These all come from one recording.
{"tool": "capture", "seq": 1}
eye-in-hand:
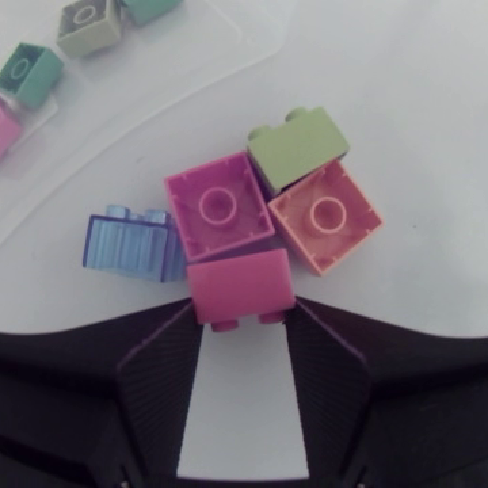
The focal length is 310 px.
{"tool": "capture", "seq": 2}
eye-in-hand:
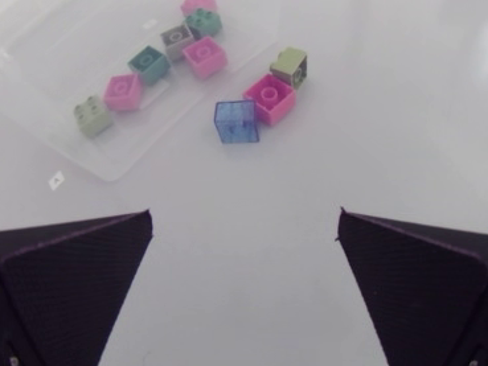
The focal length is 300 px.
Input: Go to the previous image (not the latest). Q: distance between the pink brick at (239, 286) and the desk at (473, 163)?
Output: 14.0 cm
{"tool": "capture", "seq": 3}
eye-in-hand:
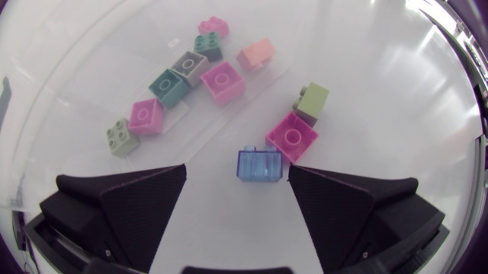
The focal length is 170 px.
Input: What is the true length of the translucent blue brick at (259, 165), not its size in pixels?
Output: 3.1 cm
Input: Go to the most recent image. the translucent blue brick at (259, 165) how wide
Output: 2.2 cm
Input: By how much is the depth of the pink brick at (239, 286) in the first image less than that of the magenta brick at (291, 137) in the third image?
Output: 4.5 cm
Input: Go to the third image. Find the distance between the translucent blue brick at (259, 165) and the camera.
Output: 11.7 cm
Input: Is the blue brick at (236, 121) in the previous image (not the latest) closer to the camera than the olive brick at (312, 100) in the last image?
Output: No
